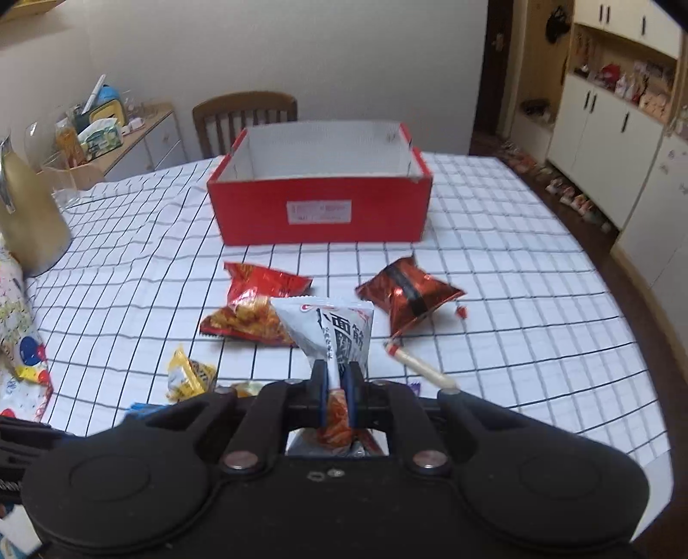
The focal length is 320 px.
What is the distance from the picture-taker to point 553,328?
330 mm

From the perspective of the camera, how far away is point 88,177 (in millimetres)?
613

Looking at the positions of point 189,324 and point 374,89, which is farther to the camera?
point 374,89

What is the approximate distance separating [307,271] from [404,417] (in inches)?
13.19

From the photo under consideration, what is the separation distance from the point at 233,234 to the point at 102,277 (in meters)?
0.237

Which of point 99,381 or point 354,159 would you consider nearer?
point 99,381

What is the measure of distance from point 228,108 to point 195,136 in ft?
0.677

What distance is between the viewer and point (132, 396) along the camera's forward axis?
0.281 metres

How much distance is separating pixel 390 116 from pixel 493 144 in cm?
195.4

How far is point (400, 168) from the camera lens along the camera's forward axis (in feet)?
1.735

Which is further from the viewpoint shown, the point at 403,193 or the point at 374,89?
the point at 374,89

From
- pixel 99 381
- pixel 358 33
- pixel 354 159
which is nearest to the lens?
pixel 99 381

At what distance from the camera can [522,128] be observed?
2293 mm

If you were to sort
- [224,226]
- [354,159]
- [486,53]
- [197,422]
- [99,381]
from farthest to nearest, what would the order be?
[486,53] → [354,159] → [224,226] → [99,381] → [197,422]

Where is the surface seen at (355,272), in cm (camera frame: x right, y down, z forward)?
(2.2, -2.5, 39.8)

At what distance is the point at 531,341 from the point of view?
321 mm

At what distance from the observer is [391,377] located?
11.88 inches

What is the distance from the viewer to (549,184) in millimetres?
2009

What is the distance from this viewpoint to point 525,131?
7.459 ft

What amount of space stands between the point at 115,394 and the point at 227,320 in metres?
0.163

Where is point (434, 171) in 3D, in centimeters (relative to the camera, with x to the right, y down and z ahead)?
(19.3, -24.0, 58.3)

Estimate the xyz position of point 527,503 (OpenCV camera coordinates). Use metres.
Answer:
(0.033, 0.036, 0.039)

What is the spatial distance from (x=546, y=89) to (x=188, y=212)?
3.296 metres
